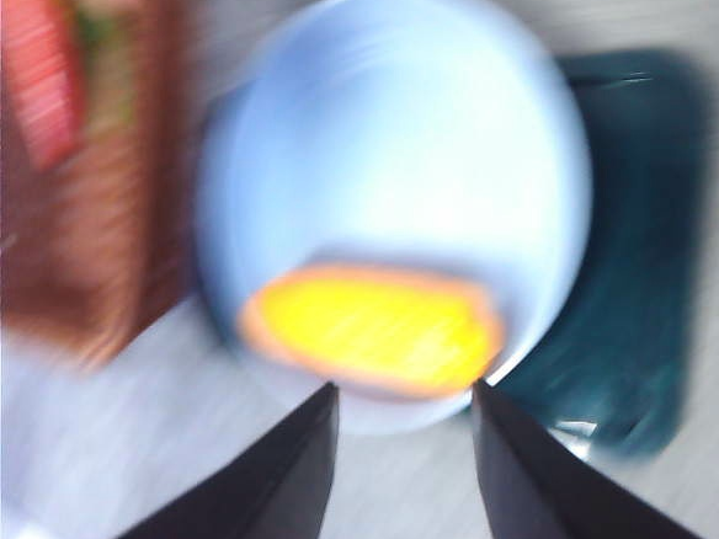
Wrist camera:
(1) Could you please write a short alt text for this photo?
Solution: A blurry close-up of a gripper over a pale blue round dish holding a bright yellow-orange object.
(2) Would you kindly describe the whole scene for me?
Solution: Two dark gripper fingers reach in from the bottom of a blurry view, near a pale blue round dish with a yellow-orange, elongated item in it. A dark green object lies beneath and to the right of the dish, and a brown container with something red in it is at the upper left. Everything rests on a greyish surface.
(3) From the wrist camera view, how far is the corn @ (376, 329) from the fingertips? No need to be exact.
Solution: 11 cm
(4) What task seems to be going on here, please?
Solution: Picking up or placing the yellow item in the dish.
